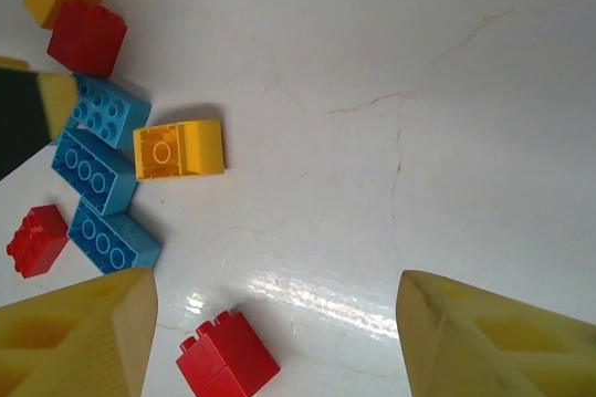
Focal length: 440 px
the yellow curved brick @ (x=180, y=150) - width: 3.0 cm
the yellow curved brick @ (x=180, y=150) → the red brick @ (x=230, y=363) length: 11.4 cm
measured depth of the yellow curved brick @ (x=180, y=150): 24.5 cm
